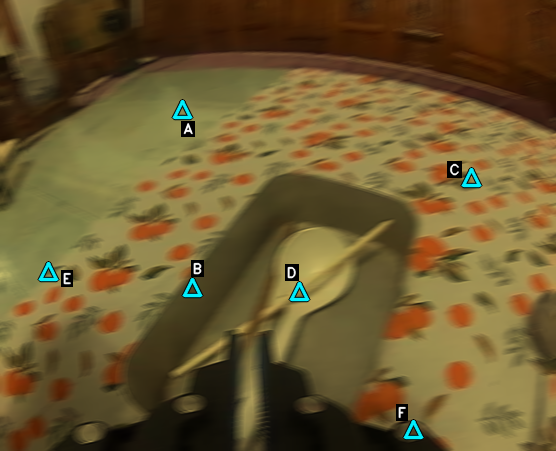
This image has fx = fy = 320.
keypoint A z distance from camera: 0.558 meters
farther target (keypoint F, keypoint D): keypoint D
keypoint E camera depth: 0.286 meters
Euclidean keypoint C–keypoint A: 0.493 meters
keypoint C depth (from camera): 0.331 meters
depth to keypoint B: 0.194 meters
